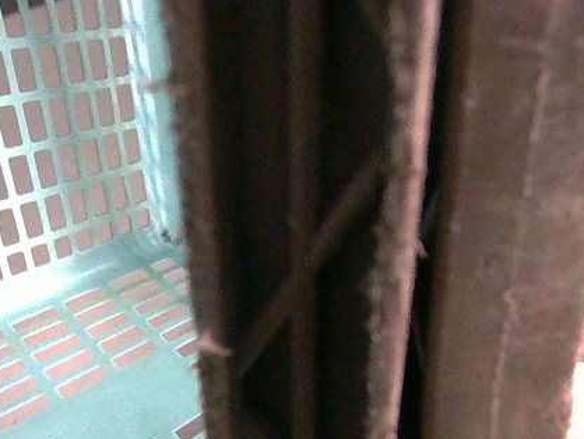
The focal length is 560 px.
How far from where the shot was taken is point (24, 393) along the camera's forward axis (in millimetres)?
276

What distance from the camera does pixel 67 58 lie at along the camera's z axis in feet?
1.008

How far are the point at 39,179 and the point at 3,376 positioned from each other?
0.354 ft

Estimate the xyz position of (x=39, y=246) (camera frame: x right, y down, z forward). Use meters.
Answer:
(-0.148, 0.016, 0.329)

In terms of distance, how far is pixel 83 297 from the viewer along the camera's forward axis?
33.7 cm

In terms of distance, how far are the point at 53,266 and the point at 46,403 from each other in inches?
3.69

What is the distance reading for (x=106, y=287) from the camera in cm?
34.4

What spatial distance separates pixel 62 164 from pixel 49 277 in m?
0.069

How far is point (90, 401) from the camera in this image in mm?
271

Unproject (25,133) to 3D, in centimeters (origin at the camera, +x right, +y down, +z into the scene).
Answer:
(-14.4, -4.6, 30.4)

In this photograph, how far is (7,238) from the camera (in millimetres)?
314

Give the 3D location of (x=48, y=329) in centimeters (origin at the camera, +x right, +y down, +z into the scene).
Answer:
(-13.7, 6.2, 31.4)

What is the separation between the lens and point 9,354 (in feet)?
0.977

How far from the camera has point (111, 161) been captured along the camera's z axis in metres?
0.342

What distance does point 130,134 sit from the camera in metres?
0.346

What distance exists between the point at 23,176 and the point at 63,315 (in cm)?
8.2

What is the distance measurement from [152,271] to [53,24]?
0.503ft
